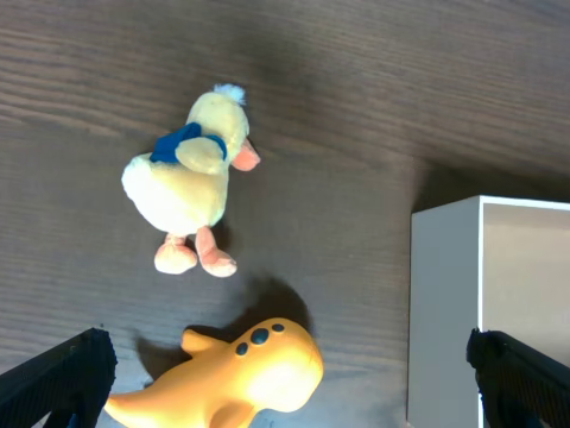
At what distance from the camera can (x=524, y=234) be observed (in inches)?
14.79

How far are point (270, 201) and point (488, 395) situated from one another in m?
0.27

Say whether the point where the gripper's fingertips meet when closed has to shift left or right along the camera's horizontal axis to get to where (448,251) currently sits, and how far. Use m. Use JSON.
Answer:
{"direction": "right", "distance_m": 0.126}

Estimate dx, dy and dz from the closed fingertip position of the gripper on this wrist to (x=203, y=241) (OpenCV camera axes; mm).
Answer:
(-61, -13, 193)

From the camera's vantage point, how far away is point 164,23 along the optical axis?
1.142 feet

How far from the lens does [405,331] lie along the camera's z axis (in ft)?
1.14

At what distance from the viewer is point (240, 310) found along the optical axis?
0.33 metres

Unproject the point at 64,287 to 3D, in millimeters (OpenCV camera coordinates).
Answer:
(-175, 58, 307)

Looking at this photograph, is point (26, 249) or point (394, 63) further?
point (394, 63)

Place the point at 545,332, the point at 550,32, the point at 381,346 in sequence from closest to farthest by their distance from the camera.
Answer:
the point at 381,346 < the point at 545,332 < the point at 550,32

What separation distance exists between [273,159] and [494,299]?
0.25m

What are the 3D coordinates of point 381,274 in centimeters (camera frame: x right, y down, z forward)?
(8.8, 5.5, 35.0)

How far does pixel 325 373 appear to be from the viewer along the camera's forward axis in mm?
330

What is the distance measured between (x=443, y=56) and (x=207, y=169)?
28.2 cm

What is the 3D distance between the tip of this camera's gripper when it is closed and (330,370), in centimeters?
26.0

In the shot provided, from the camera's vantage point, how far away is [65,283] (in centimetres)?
30.7

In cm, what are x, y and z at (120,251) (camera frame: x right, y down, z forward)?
(-13.5, 3.1, 31.7)

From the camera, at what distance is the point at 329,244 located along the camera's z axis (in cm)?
34.6

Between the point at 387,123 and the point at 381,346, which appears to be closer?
the point at 381,346

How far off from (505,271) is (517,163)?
0.367ft

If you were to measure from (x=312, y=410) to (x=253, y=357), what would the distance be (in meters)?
0.10

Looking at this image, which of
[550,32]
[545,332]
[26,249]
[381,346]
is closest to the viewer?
[26,249]

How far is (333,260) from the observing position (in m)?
0.34

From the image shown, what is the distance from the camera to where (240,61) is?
355 mm

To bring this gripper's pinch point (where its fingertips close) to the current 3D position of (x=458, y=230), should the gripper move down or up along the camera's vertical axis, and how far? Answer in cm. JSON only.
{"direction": "up", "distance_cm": 2.2}

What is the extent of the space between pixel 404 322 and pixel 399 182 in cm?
12.9
